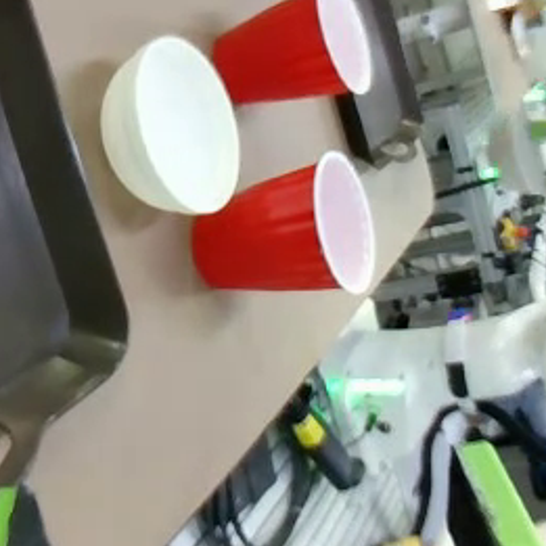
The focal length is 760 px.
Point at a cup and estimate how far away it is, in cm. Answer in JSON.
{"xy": [300, 231], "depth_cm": 47.8}
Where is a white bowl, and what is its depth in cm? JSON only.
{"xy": [168, 124], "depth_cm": 46.5}
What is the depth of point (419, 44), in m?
2.73
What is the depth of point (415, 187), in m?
1.07
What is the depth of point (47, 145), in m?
0.40
